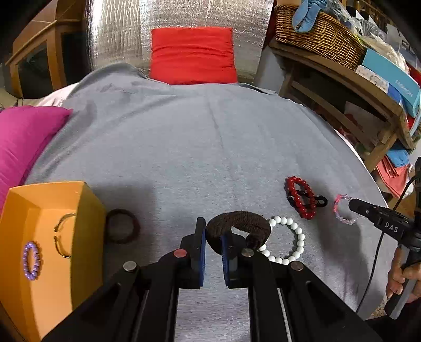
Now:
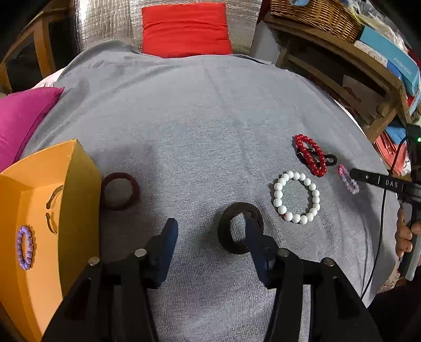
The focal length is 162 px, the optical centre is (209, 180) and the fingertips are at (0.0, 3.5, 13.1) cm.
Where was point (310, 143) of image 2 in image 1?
[303, 185]
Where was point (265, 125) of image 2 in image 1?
[259, 168]
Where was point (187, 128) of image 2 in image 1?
[185, 171]
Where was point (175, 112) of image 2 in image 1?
[174, 152]
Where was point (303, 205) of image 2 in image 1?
[287, 248]
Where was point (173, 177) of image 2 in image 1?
[169, 219]
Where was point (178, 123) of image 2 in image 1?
[177, 165]
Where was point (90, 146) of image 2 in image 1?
[95, 178]
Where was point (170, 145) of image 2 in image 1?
[168, 187]
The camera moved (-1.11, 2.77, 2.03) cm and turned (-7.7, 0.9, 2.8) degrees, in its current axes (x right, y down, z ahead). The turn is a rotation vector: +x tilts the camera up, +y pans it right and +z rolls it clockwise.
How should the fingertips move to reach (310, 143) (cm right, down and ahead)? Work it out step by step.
Match in image 1: (303, 185)
Lens distortion: too large to triangulate
Estimated depth ≈ 21.1 cm
Right of the camera ≈ 15.7 cm
Down from the camera ≈ -5.7 cm
From the fingertips = (right, down, depth) - fingertips = (15.7, -5.7, 21.1) - (0.0, 3.5, 13.1) = (15.7, -9.2, 8.0) cm
Is that point where the fingertips would close? no
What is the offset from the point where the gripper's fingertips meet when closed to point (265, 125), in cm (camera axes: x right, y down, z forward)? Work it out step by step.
Match in image 1: (259, 168)
Lens distortion: too large to triangulate
Estimated depth ≈ 23.1 cm
Right of the camera ≈ 8.7 cm
Down from the camera ≈ -8.5 cm
From the fingertips = (right, down, depth) - fingertips = (8.7, -8.5, 23.1) - (0.0, 3.5, 13.1) = (8.7, -12.0, 10.0) cm
Is that point where the fingertips would close? no
